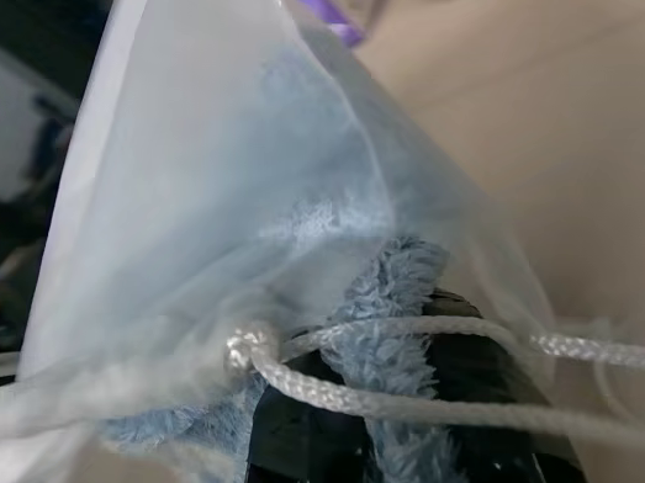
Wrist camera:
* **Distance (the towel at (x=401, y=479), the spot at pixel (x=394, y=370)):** 0.013 m.
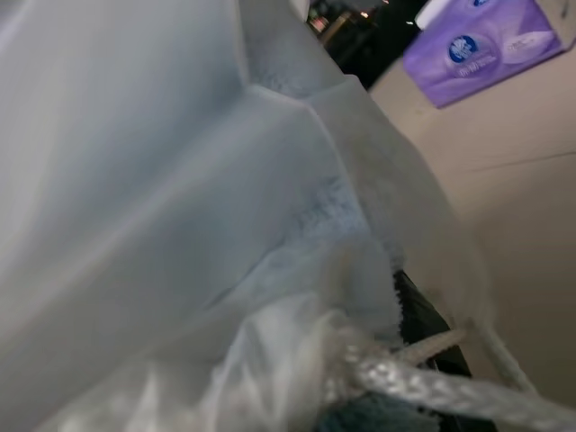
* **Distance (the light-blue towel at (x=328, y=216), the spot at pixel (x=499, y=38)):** 0.278 m.
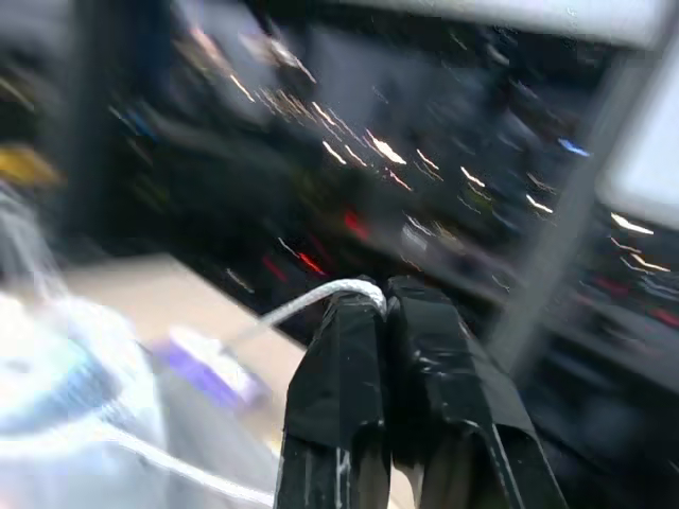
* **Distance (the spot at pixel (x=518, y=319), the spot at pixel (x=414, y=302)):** 0.842 m.
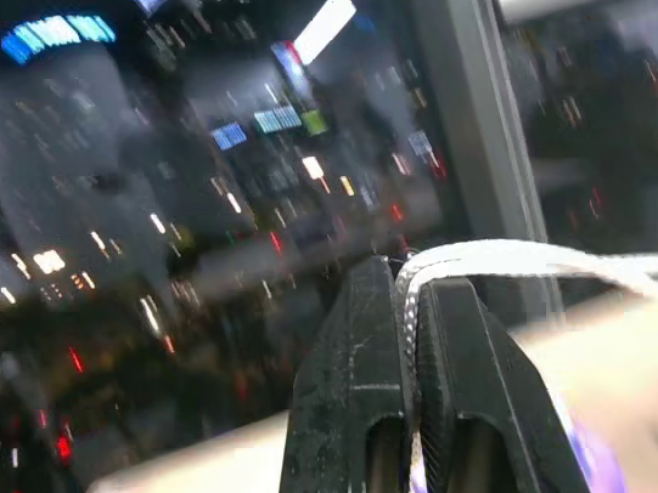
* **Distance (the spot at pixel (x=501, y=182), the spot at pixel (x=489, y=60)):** 0.232 m.
